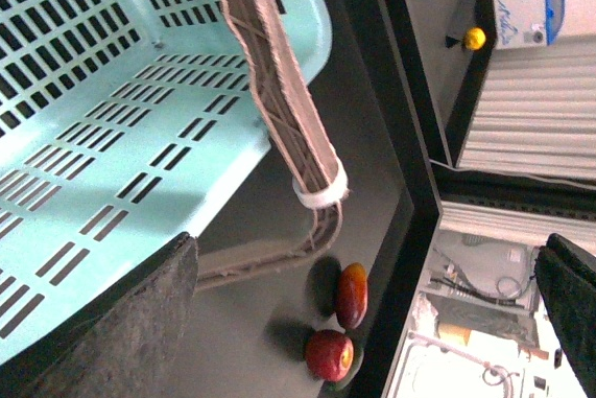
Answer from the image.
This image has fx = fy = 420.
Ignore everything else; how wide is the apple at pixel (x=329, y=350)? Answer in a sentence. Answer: The true width of the apple at pixel (x=329, y=350) is 7.9 centimeters.
